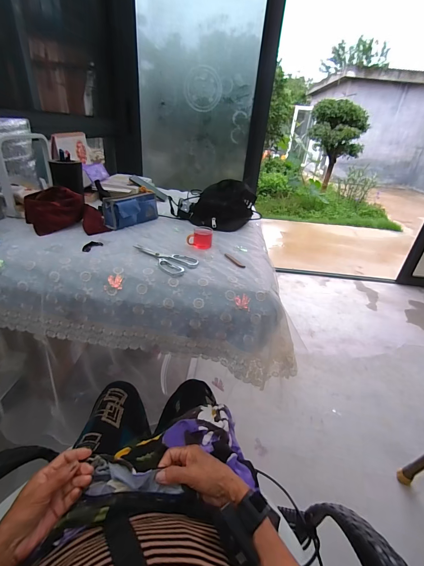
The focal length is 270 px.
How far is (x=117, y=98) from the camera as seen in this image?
1781 mm

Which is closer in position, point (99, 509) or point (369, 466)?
point (99, 509)

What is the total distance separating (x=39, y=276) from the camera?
0.599m

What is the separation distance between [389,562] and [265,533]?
0.473ft

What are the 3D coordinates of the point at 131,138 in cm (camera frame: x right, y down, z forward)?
(-57.6, -104.1, 191.9)

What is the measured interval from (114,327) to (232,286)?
293 mm

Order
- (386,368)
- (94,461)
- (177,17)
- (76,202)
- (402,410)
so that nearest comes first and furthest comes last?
(94,461)
(76,202)
(402,410)
(386,368)
(177,17)

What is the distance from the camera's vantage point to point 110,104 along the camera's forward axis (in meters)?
1.786

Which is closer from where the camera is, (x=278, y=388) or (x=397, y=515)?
(x=397, y=515)

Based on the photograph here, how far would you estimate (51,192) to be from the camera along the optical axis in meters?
0.781

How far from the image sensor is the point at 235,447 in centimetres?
52.2

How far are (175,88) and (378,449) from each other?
2263 mm

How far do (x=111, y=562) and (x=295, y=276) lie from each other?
2.162 m

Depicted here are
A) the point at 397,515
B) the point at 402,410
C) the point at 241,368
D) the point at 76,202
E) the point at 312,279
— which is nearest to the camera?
the point at 241,368

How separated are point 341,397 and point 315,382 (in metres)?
0.126

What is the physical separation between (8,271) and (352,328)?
1.766 metres

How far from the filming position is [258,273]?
663 millimetres

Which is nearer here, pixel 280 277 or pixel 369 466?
pixel 369 466

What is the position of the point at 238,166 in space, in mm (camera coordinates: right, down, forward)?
(202, -894, 2045)

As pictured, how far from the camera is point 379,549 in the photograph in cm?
32.5

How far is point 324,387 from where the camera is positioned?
1.308m

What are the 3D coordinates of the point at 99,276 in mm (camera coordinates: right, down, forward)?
(-253, -14, 602)

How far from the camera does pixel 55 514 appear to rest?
0.394m
